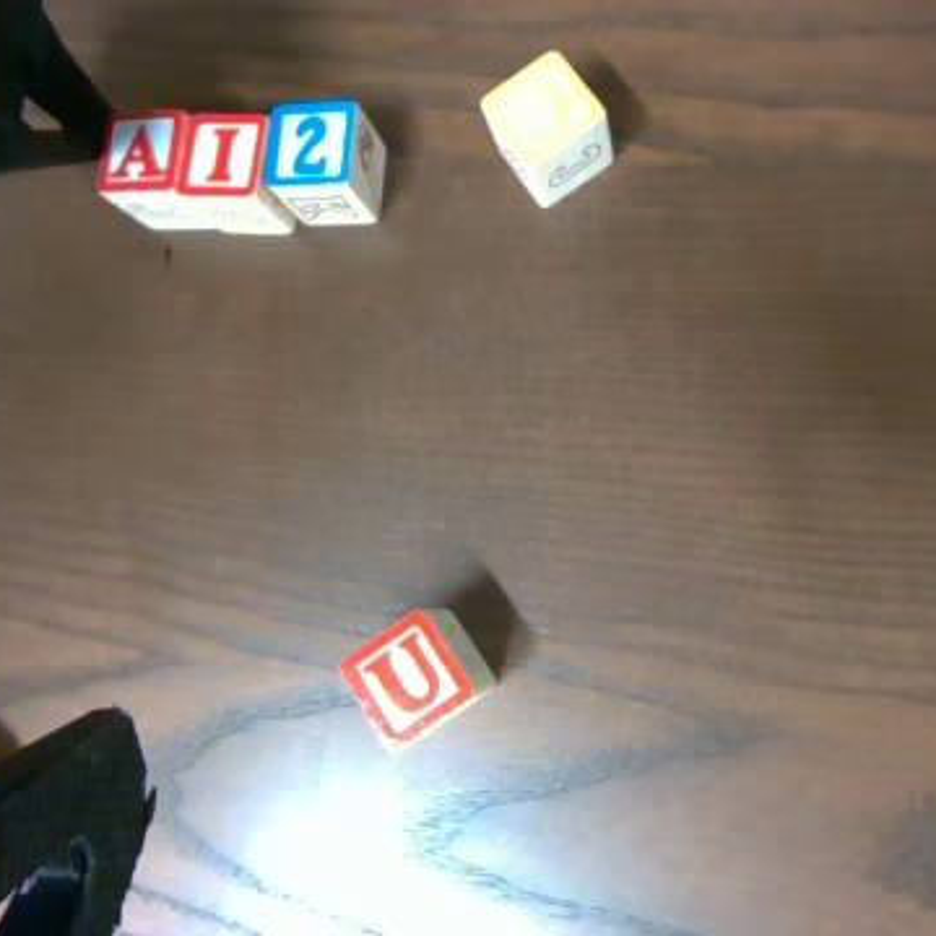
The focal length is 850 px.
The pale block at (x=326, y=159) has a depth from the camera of 27 centimeters.
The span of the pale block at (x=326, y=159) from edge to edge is 4 centimeters.
